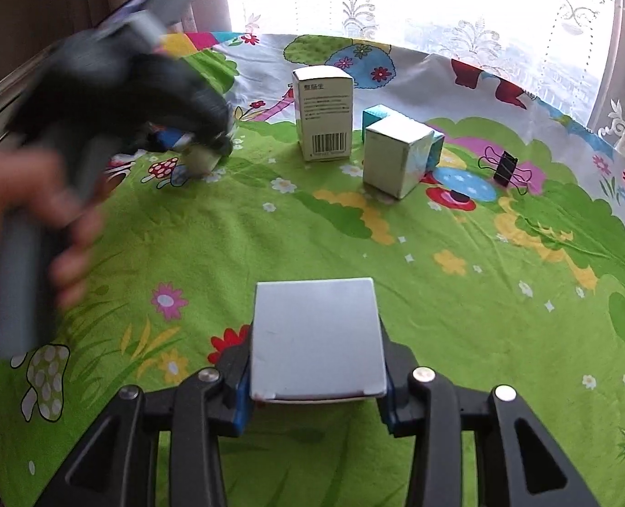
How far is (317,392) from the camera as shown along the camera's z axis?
0.241ft

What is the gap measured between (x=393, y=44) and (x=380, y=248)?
1.070 ft

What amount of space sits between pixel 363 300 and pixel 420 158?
13.2cm

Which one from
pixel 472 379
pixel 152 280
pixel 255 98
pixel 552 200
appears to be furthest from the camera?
pixel 255 98

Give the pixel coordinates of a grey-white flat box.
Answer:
(316, 339)

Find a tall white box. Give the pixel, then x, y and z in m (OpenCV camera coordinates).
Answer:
(324, 113), at (0.008, -0.102, 0.188)

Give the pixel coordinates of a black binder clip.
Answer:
[506,168]

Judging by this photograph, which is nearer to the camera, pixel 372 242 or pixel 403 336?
pixel 403 336

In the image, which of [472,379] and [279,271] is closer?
[472,379]

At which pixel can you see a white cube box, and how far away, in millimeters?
(396, 157), 166 millimeters

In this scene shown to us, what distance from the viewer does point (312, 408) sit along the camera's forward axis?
106mm

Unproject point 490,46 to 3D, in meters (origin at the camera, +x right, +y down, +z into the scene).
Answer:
(0.224, -0.262, 0.229)

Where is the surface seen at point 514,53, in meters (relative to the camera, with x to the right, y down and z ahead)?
(0.257, -0.254, 0.217)

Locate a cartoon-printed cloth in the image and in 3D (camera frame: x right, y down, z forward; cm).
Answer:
(268, 239), at (-2.6, -0.8, 16.6)

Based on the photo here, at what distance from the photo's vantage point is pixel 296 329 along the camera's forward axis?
0.278ft

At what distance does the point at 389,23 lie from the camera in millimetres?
282

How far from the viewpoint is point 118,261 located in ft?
0.525

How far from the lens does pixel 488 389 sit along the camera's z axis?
102mm

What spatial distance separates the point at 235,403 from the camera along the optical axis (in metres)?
0.071

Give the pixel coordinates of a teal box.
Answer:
[382, 113]

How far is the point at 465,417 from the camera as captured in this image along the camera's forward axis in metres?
0.063

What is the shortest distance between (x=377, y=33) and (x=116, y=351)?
45.4 centimetres

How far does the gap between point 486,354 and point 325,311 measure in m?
0.091
